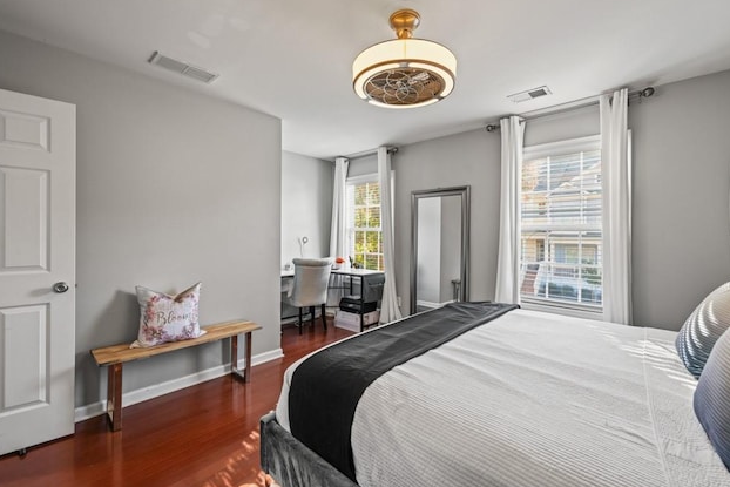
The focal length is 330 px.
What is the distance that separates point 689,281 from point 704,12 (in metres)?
1.87

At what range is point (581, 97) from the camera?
9.62 feet

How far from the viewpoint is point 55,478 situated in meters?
1.80

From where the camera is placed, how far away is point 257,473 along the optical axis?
6.05ft

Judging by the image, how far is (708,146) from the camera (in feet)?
8.17

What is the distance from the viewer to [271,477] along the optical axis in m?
1.64

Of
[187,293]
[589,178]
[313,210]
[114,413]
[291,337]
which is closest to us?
[114,413]

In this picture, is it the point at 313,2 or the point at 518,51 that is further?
the point at 518,51

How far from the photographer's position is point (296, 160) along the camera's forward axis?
5089 mm

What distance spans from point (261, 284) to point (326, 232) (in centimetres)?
227

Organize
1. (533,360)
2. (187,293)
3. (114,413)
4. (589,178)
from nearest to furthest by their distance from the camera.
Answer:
(533,360) → (114,413) → (187,293) → (589,178)

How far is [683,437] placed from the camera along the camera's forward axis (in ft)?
3.27

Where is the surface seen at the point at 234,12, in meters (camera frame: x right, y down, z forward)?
(-0.74, -1.32, 1.88)

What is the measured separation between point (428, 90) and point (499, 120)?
194 centimetres

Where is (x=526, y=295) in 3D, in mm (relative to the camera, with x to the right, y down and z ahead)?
(1726, 551, 3504)

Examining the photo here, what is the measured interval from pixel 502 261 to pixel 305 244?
2999 mm

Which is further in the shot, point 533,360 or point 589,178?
point 589,178

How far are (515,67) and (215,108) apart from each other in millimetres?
2564

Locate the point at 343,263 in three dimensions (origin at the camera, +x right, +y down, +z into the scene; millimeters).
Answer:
(-337, 311, 5169)

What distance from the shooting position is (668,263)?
265 centimetres

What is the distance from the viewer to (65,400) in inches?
83.8

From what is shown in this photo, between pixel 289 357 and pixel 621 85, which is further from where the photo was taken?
pixel 289 357

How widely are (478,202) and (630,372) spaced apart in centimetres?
256
